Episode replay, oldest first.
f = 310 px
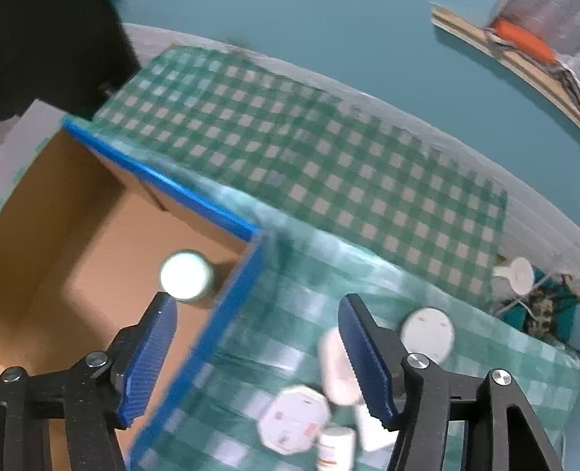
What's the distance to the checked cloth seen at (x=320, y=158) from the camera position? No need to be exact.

Roughly 72 cm.

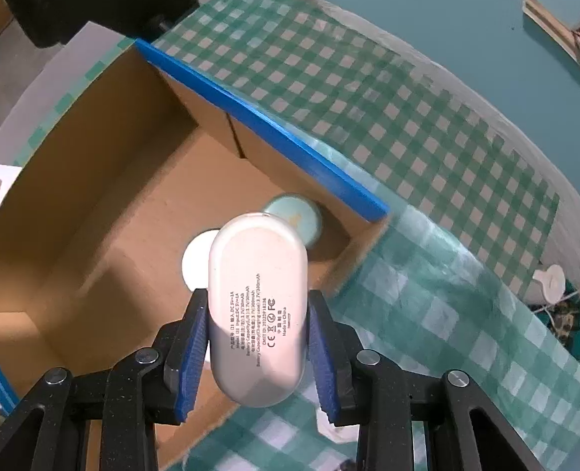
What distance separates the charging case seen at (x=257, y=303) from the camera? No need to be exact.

Roughly 11 cm.

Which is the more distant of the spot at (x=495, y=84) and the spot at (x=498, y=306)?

The spot at (x=495, y=84) is more distant.

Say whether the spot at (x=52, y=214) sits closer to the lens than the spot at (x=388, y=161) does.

Yes

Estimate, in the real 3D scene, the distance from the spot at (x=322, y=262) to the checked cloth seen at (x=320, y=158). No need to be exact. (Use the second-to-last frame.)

~46 cm

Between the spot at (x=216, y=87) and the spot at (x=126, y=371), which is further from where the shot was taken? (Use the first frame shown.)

The spot at (x=216, y=87) is further away.

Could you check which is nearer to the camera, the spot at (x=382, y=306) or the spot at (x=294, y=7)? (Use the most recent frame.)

The spot at (x=382, y=306) sits closer.

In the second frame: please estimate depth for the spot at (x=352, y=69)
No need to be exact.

66 cm or so.

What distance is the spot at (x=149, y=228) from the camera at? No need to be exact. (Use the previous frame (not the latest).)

The spot at (x=149, y=228) sits about 31 cm away.

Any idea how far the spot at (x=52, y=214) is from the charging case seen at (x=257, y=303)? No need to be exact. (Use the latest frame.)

It's about 24 cm.

